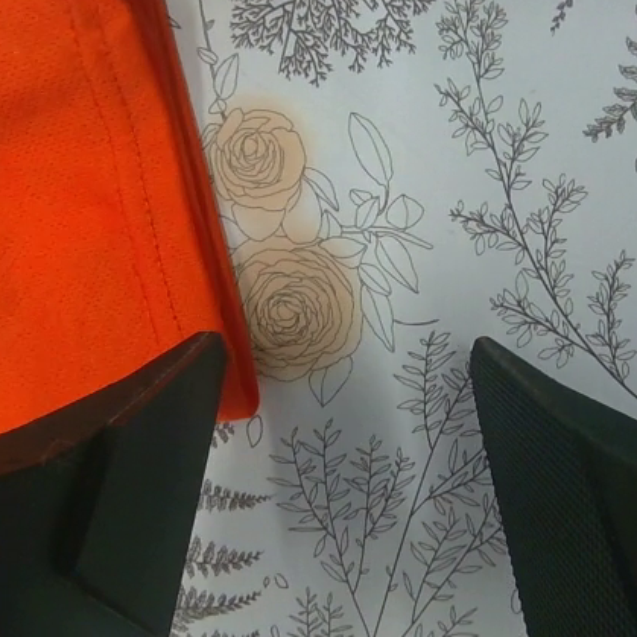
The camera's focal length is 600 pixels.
the cloth at (50, 253) sideways distance from gripper: left 3.0 inches
the cloth at (50, 253) observed depth: 6.1 inches
